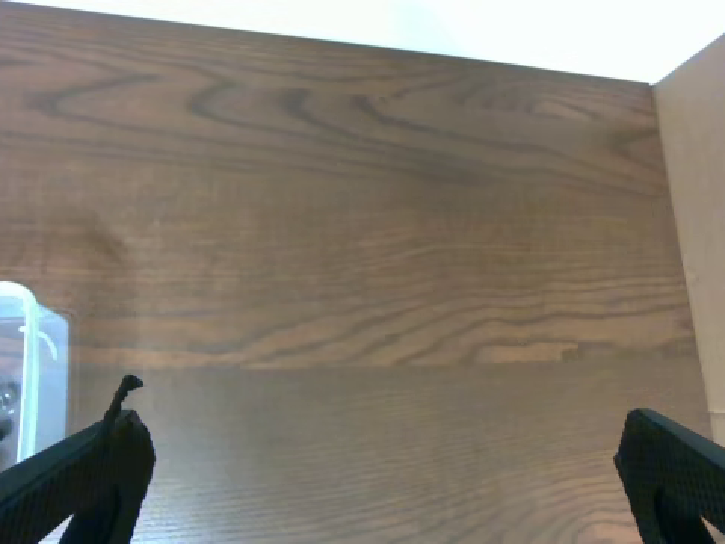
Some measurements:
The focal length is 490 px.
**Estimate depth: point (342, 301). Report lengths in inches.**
18.7 in

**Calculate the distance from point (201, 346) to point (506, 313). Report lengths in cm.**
30.1 cm

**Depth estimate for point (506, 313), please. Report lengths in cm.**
50.5 cm

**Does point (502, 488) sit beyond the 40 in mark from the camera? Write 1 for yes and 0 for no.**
0

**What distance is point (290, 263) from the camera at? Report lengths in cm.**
47.5 cm

